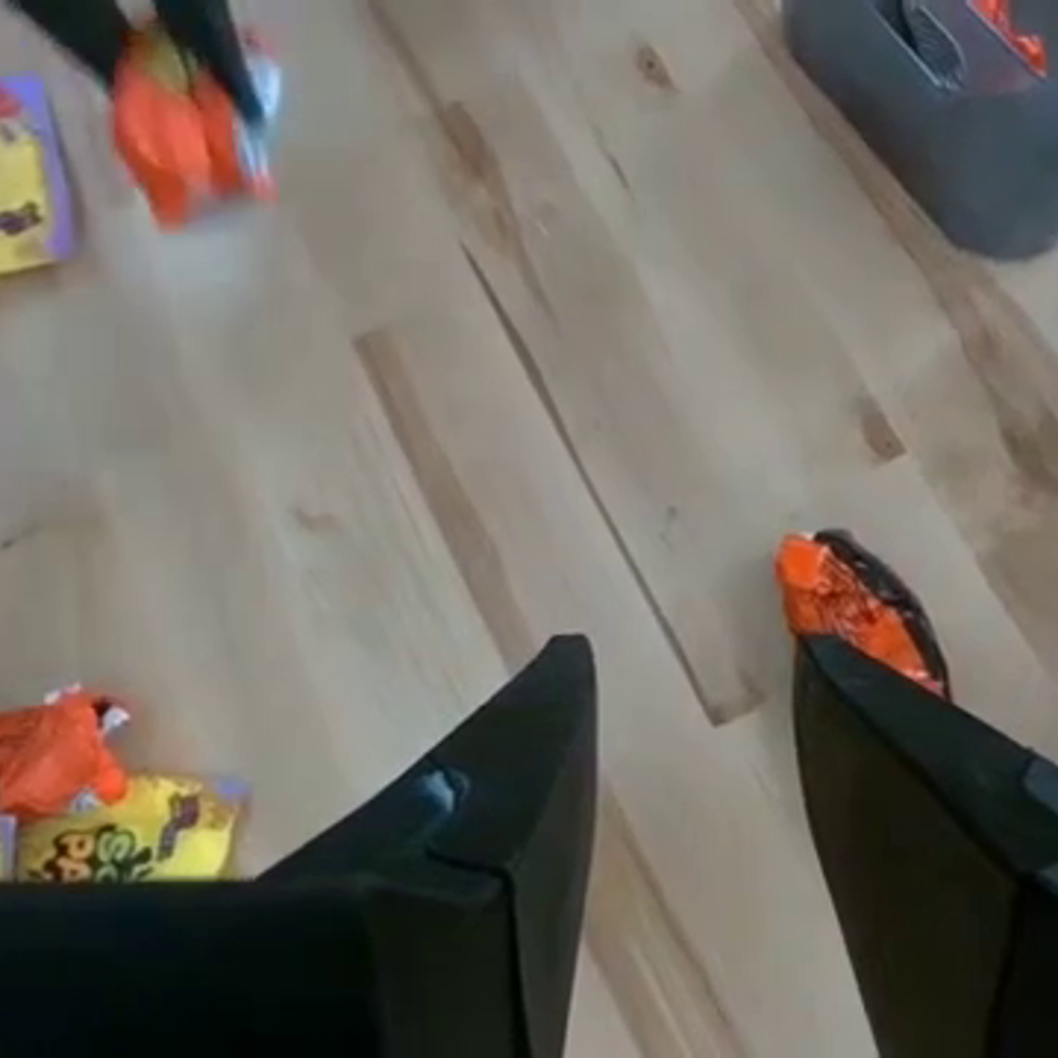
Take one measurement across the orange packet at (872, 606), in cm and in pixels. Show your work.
Actual size ≈ 4.6 cm
Opposite edges: (775, 563), (933, 634)
Size in pixels = √((933 - 775)² + (634 - 563)²) = 173 px
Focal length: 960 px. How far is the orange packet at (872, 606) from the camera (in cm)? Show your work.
Distance = focal length × actual size / size in pixels = 960 × 4.6 / 173 = 25.5 cm
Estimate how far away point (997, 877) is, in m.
0.063
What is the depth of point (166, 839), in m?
0.250
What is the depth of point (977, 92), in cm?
23.8
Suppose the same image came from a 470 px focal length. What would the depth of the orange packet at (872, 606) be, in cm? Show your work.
Distance = focal length × actual size / size in pixels = 470 × 4.6 / 173 = 12.5 cm
